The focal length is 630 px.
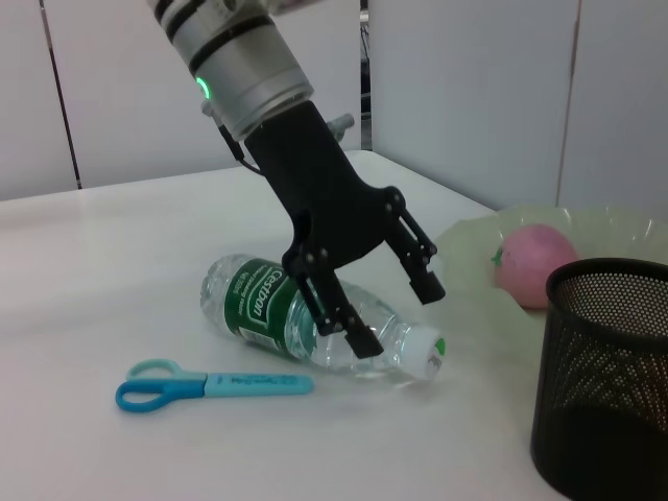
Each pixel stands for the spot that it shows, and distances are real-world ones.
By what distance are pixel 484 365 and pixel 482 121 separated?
1.149 feet

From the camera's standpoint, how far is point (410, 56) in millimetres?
803

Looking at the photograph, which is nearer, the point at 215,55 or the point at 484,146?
the point at 215,55

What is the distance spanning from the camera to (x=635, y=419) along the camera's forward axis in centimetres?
28.9

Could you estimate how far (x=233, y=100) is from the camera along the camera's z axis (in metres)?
0.326

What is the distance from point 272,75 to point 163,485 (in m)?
0.223

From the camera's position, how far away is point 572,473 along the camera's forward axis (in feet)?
1.039

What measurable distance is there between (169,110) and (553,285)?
644 mm

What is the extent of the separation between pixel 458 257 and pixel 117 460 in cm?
27.8

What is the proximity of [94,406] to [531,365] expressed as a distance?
0.288 metres

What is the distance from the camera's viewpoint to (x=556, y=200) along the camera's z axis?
620 millimetres

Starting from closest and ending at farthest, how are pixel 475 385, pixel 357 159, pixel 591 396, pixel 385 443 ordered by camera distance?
pixel 591 396 < pixel 385 443 < pixel 475 385 < pixel 357 159

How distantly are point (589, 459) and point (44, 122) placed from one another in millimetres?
723

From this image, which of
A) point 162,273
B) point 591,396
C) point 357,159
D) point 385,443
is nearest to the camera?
point 591,396

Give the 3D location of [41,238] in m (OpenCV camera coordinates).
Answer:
(-0.311, -0.014, 0.661)

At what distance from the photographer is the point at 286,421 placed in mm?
384

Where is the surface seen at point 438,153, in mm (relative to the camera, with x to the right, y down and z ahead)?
(123, -123, 794)

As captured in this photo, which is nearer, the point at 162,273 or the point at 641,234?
the point at 641,234

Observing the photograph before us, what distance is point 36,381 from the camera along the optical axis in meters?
0.428

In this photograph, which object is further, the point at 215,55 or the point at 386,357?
the point at 386,357

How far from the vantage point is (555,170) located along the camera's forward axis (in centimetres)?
61.2

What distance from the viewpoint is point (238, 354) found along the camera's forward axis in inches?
17.82

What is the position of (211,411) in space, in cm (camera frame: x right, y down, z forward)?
(-8.1, 9.9, 39.4)
